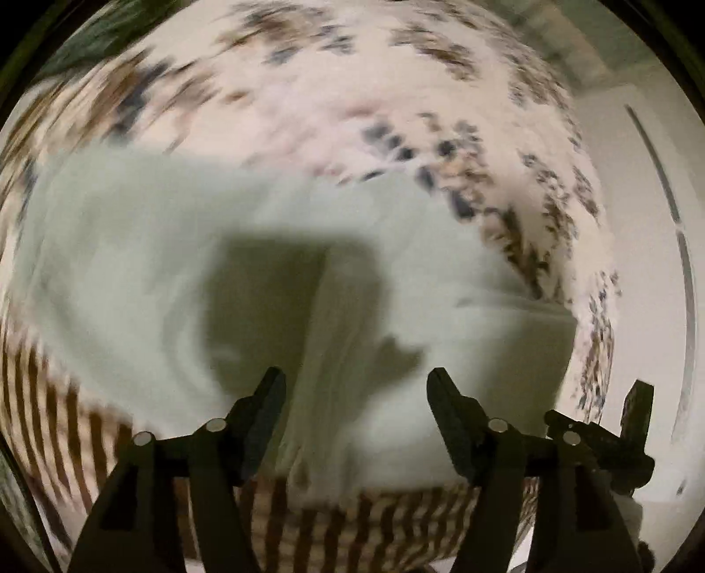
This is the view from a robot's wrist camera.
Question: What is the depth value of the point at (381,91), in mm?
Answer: ~258 millimetres

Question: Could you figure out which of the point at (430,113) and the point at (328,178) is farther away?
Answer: The point at (430,113)

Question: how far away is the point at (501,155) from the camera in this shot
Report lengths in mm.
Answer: ~342 millimetres

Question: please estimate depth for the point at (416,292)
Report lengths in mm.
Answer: ~239 millimetres

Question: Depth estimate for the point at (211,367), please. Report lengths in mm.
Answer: ~174 millimetres

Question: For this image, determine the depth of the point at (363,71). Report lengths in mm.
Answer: ~253 millimetres

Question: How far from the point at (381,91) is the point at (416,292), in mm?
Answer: ~255 millimetres

